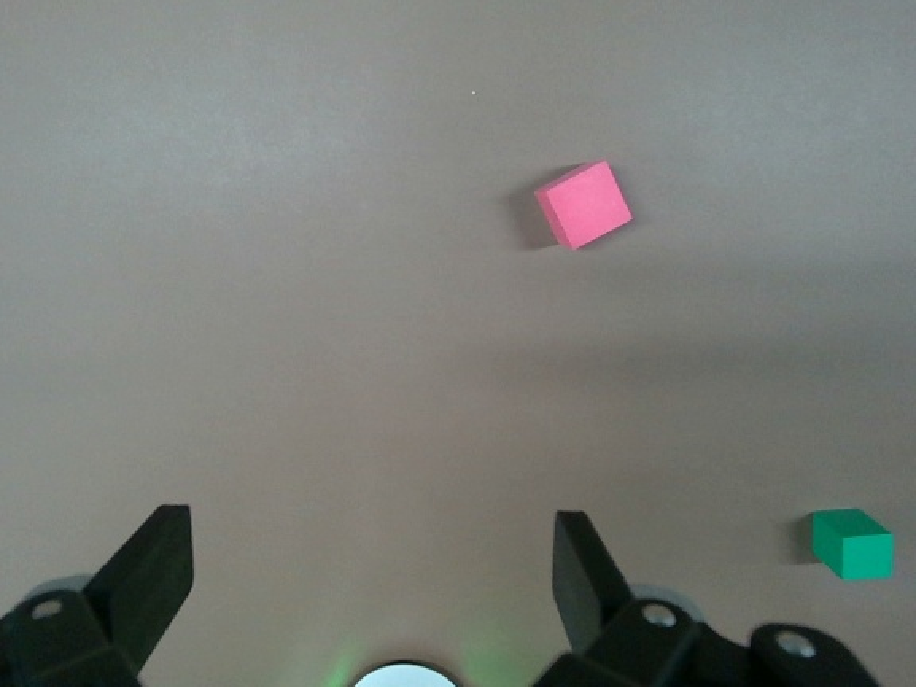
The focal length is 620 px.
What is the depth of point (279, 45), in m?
0.586
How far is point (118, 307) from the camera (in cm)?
64.1
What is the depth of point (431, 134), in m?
0.598
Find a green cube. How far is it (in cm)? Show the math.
Position in the image: (854, 544)
Edge pixels: (853, 509), (853, 579)
Span in pixels = 579 - 509 = 70 px
Real span ~ 7.2 cm
Depth = focal length * real span / span in pixels = 620 * 7.2 / 70 = 63.8 cm
